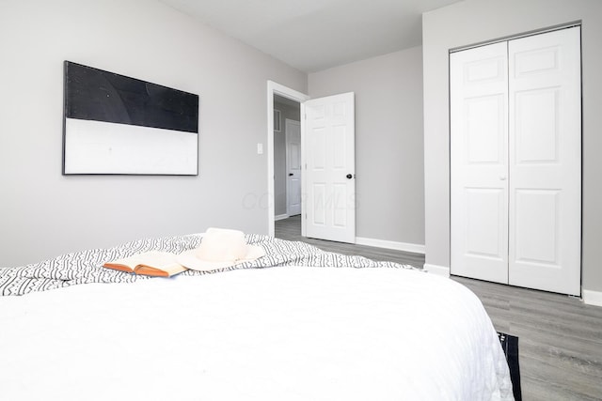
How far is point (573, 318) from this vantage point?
6.70 feet

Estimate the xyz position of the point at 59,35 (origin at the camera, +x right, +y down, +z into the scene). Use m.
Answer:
(-1.63, -1.12, 2.09)

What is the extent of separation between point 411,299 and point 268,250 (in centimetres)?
67

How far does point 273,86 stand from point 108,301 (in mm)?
3635

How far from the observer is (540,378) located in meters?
1.43

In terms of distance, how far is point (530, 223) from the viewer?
2566 mm

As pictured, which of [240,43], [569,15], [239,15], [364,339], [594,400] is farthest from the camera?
[240,43]

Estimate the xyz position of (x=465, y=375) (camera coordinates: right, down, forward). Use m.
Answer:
(0.36, 0.38, 0.68)

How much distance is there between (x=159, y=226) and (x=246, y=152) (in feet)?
4.35

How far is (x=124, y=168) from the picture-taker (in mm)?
2438

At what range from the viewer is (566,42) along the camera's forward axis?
7.85ft

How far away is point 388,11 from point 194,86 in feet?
6.57

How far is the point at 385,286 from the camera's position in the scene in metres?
0.88

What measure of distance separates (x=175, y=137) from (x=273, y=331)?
2.57 metres

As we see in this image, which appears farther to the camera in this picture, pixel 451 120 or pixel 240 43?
pixel 240 43

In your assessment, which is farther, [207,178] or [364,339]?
[207,178]

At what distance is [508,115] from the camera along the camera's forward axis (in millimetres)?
2617

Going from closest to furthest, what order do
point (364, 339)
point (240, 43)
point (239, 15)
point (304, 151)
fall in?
point (364, 339) < point (239, 15) < point (240, 43) < point (304, 151)

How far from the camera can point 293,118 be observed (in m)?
7.16

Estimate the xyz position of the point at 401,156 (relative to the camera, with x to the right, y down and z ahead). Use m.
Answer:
(1.28, -0.57, 3.96)

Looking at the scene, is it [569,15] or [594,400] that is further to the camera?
[569,15]

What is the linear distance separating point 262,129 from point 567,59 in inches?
115

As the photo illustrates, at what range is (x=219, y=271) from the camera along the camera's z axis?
107cm
